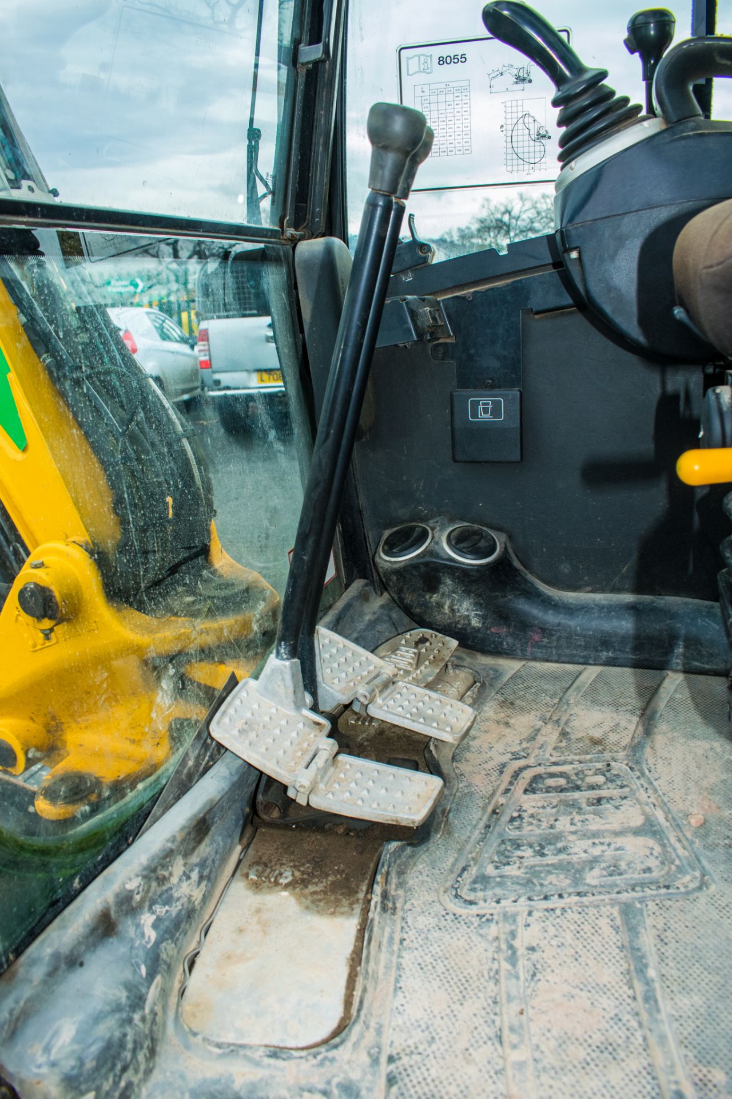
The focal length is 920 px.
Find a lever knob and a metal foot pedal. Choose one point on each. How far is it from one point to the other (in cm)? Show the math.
Lever knob: at (392, 143), depth ≈ 84.1 cm
Metal foot pedal: at (311, 753), depth ≈ 90.2 cm
Offset across the image ≈ 57.5 cm
Depth offset = 90.2 - 84.1 = 6.1 cm
Straight-line distance = √(offset across the image² + depth offset²) = √(57.5² + 6.1²) = 57.8 cm
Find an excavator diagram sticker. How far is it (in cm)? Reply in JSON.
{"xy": [481, 112], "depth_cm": 114.5}
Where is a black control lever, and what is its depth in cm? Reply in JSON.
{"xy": [350, 367], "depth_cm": 90.6}
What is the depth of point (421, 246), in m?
1.19
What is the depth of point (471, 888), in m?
0.84
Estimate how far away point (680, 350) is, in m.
1.05
